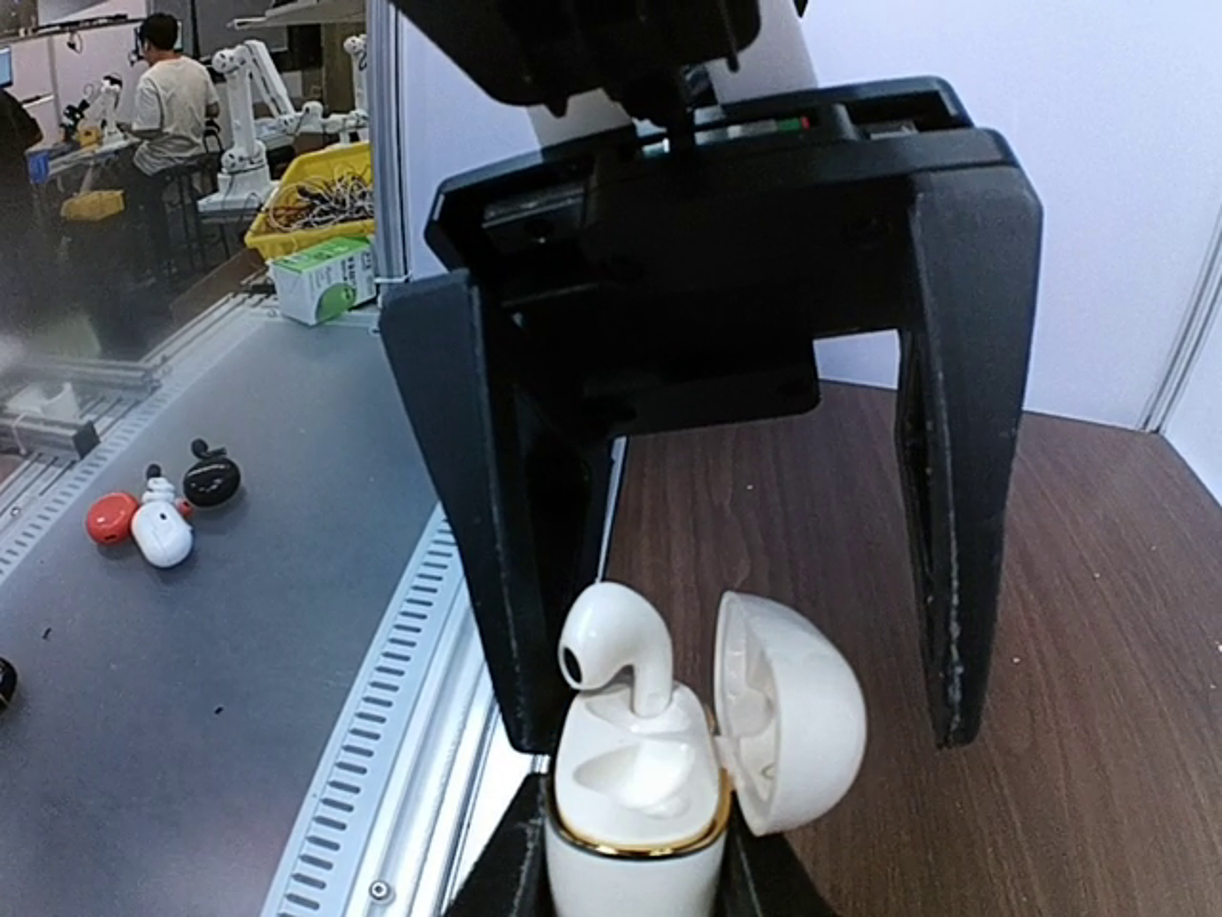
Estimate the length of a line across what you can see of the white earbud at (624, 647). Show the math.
True size ≈ 1.8 cm
Opposite edges: (566, 624), (670, 667)
Size in pixels = √((670 − 566)² + (667 − 624)²) = 113 px
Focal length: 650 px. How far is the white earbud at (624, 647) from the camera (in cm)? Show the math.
Distance from the camera = focal length × true size / size in pixels = 650 × 1.8 / 113 = 10.4 cm
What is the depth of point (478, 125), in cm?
60.0
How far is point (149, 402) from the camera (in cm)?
55.2
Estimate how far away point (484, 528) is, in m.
0.093
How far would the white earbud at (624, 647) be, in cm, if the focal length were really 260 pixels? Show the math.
Distance from the camera = focal length × true size / size in pixels = 260 × 1.8 / 113 = 4.1 cm
